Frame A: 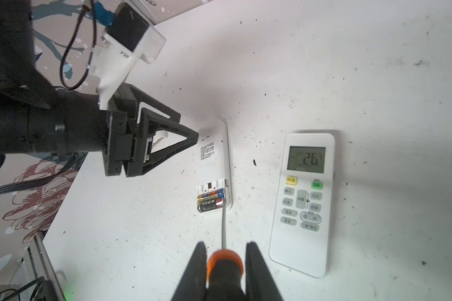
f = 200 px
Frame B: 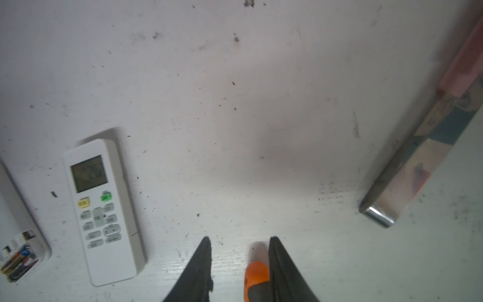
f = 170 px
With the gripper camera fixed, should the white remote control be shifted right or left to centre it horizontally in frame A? Left.
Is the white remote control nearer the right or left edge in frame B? Left.
